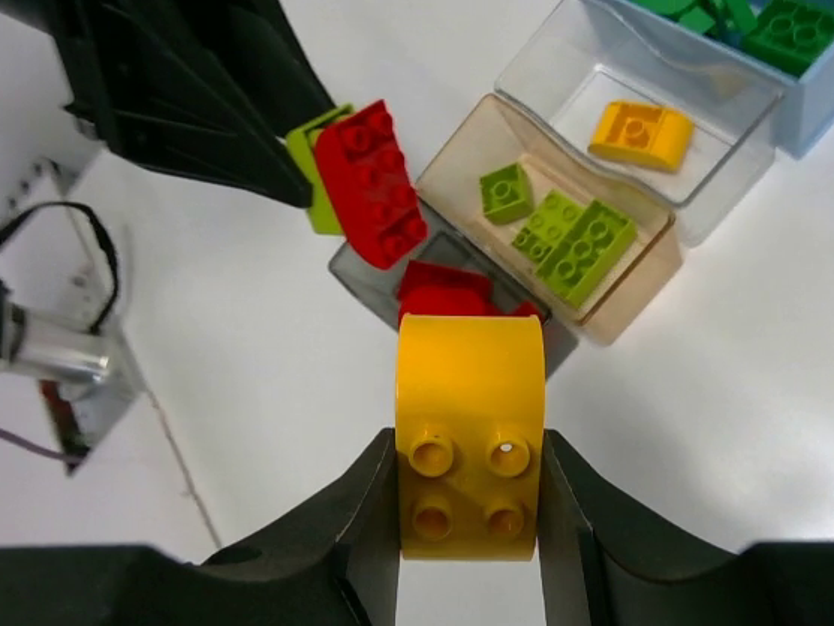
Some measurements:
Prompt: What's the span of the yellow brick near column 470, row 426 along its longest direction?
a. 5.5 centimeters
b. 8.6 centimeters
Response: a.

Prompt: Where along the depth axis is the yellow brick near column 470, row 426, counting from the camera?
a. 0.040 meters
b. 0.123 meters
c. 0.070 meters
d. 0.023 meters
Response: b.

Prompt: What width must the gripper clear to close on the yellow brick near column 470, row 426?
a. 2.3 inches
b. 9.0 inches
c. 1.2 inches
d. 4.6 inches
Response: c.

